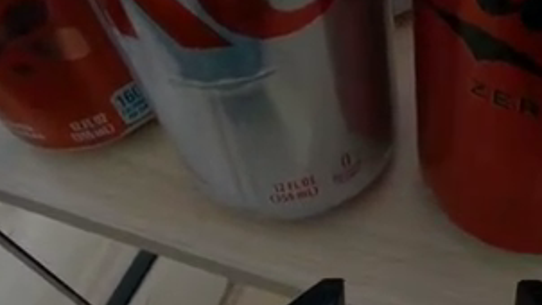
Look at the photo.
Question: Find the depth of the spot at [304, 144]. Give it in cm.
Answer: 14.4

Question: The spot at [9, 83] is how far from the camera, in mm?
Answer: 174

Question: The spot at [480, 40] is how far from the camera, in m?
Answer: 0.095

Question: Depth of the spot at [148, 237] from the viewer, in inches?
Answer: 7.1

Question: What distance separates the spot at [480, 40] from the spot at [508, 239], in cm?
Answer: 6.5

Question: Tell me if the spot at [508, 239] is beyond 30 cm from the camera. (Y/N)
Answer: N

